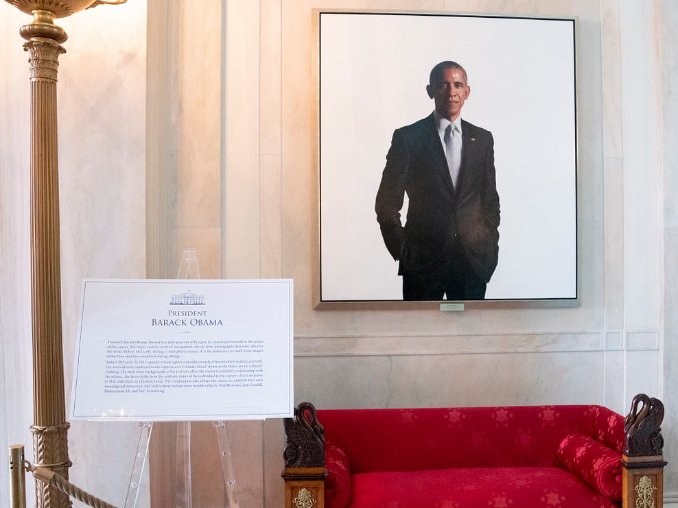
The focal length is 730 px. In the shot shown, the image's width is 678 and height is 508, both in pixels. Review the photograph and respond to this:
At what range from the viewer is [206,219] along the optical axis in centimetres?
413

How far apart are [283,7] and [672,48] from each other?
7.48 feet

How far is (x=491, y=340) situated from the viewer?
13.7 feet

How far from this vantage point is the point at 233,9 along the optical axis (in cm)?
420

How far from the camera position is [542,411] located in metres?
3.92

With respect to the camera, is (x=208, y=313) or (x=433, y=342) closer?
(x=208, y=313)

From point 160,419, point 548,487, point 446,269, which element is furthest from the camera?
point 446,269

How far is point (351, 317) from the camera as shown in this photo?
4.17 meters

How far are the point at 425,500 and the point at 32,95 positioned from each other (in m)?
2.39

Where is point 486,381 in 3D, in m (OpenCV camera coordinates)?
(0.86, 0.75, 4.19)

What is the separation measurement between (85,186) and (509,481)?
2466 mm

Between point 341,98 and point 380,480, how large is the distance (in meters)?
2.09

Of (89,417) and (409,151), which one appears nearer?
(89,417)

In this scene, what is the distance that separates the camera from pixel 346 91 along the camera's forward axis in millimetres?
4162

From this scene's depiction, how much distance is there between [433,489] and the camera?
3367 millimetres

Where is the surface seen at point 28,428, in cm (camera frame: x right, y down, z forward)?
(-145, 82, 351)

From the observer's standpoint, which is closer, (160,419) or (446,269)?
(160,419)

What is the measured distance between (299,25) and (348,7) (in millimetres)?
300

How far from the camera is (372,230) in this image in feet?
13.5

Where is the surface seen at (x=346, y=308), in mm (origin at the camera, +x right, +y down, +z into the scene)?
(43, 310, 4157)

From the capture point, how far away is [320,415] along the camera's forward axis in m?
3.85

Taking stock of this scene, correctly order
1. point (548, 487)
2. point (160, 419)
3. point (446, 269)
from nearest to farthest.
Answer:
point (160, 419) → point (548, 487) → point (446, 269)

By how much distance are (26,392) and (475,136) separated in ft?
8.83
